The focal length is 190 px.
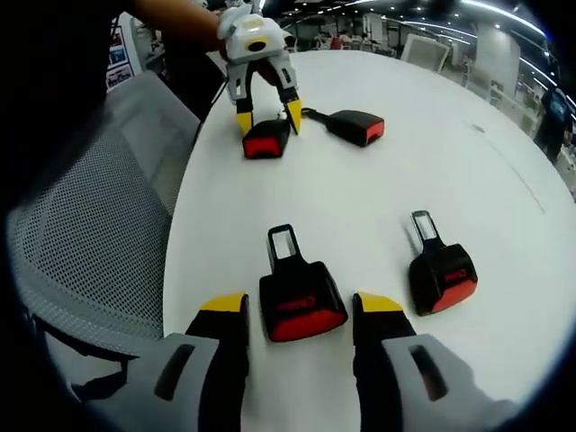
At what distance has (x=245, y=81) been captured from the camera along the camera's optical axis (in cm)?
22.3

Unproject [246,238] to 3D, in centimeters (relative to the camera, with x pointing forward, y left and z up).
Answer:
(17.0, 4.4, -2.5)

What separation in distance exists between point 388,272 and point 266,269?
98mm

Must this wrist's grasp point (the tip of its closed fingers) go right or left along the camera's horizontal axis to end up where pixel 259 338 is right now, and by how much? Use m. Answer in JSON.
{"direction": "left", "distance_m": 0.029}

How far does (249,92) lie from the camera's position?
23.9cm

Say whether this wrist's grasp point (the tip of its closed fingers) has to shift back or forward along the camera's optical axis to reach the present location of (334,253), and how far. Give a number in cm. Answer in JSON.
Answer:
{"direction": "forward", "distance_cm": 2.4}

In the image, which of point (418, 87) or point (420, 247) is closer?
point (420, 247)

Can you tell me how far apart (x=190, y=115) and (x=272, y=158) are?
278 mm

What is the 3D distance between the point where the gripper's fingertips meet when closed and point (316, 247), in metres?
0.045

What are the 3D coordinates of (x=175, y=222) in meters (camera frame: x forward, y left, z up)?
(0.193, 0.140, -0.014)

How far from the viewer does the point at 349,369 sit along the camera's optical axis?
0.302 feet

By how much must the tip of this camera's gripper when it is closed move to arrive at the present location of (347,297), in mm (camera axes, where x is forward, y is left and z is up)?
(0, -35, -2)

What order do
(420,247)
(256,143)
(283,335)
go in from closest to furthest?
(283,335) < (420,247) < (256,143)

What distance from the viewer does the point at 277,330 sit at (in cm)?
9.7

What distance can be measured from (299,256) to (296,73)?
0.708 meters

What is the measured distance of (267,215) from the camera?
0.182 meters

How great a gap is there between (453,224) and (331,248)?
0.133 metres

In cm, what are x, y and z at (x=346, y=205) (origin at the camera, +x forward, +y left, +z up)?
(17.8, -5.0, 0.5)

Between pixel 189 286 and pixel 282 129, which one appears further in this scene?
pixel 282 129

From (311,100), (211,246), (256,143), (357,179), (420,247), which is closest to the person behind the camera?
(420,247)

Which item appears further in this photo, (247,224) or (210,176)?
(210,176)

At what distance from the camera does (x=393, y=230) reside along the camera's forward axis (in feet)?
0.504

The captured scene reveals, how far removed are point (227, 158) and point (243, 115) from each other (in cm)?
6.7

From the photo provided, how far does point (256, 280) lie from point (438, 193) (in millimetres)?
210

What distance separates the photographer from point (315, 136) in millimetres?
260

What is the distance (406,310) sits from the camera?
4.34 inches

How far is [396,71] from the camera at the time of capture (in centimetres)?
58.9
